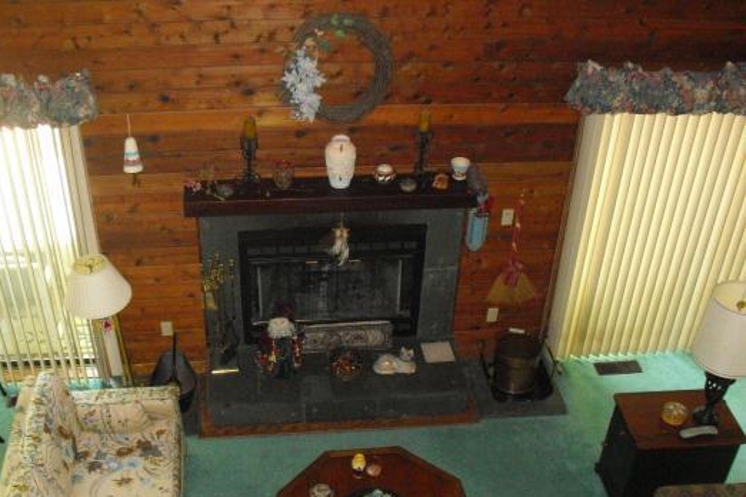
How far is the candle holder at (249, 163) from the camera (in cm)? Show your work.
Edge pixels: (249, 135), (250, 191)
Real span ≈ 31.2 cm
Span in pixels = √((250 − 249)² + (191 − 135)²) = 56 px
Focal length ≈ 860 px
Distance from the camera = focal length × real span / span in pixels = 860 × 31.2 / 56 = 479.1 cm
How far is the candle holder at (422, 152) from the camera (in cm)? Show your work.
Edge pixels: (424, 130), (420, 181)
Real span ≈ 29.7 cm
Span in pixels = √((424 − 420)² + (181 − 130)²) = 51 px
Distance from the camera = focal length × real span / span in pixels = 860 × 29.7 / 51 = 500.8 cm
